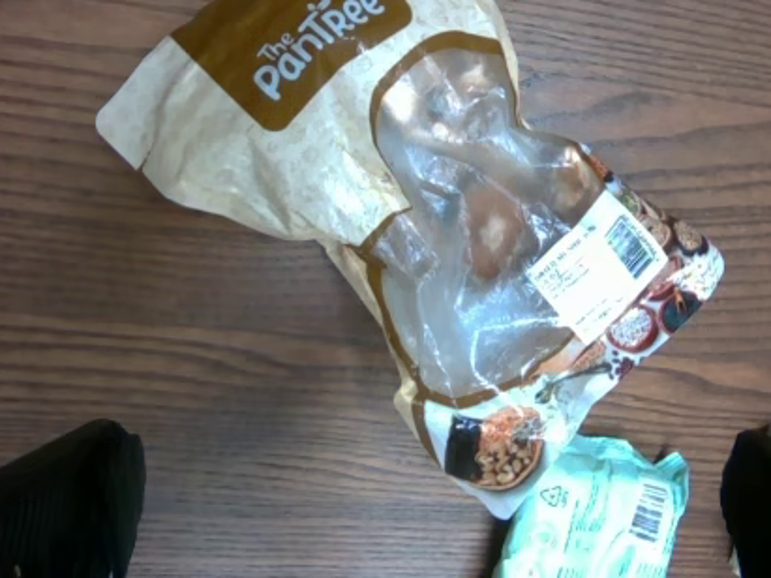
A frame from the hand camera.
<question>Moving the mint-green pack toward the snack bag near <310, 117>: is that a move to the left or to the right in this view?</question>
<answer>left</answer>
<question>Tell me: left or right, which way does the barcode label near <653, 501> have to move in this photo to be in line with the gripper?</question>
<answer>left</answer>
<question>For moving the snack bag near <310, 117> to the barcode label, state the direction in the image: up or down.</question>
<answer>down</answer>
<question>Starting from the snack bag near <310, 117>, which way in the image do you go to reach the mint-green pack: up or down?</question>
<answer>down</answer>
